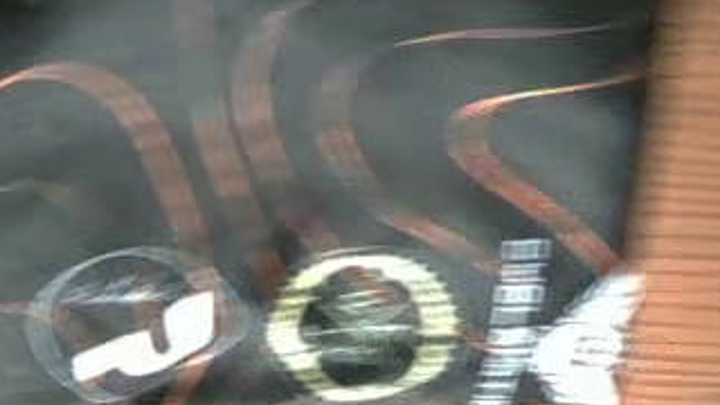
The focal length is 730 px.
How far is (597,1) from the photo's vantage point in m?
0.15

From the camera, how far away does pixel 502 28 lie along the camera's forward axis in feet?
0.52

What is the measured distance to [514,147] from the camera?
6.69 inches

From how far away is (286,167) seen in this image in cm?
17.4

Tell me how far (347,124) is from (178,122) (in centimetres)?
3.8

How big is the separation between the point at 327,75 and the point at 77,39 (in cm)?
5.3

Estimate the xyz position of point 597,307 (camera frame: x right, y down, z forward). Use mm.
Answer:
(60, 27, 182)

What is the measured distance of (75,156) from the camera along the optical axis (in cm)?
16.7

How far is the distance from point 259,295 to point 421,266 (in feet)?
0.13

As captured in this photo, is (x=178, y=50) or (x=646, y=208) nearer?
(x=178, y=50)

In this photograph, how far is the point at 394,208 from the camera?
178 millimetres

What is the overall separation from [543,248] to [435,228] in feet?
0.09

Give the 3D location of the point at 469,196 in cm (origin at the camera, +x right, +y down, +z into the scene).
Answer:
(2.6, -0.1, 17.5)

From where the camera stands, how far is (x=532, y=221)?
17.5 centimetres

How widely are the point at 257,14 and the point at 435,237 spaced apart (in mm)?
67

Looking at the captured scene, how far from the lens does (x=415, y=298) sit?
184 mm

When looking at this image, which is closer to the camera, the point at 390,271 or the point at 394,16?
the point at 394,16

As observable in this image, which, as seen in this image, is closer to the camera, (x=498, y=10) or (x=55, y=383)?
(x=498, y=10)

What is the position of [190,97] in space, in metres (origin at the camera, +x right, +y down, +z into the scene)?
(-0.038, -0.023, 0.166)

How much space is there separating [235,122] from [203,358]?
60 mm

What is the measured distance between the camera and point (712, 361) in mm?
203
